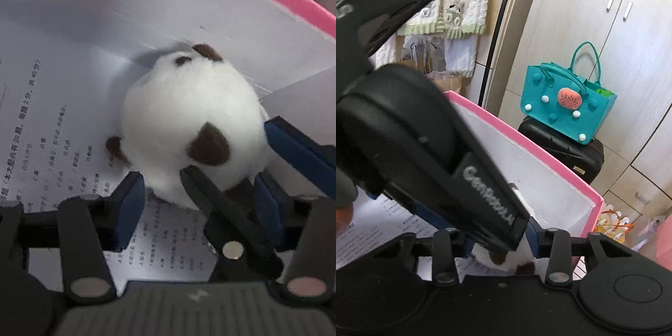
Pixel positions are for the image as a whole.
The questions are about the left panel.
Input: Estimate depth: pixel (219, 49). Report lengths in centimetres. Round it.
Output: 18 centimeters
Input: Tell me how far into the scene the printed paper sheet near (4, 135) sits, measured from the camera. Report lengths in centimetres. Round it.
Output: 18 centimeters
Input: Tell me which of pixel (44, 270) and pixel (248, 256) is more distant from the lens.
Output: Pixel (44, 270)
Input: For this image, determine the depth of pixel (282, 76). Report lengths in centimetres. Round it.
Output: 20 centimeters
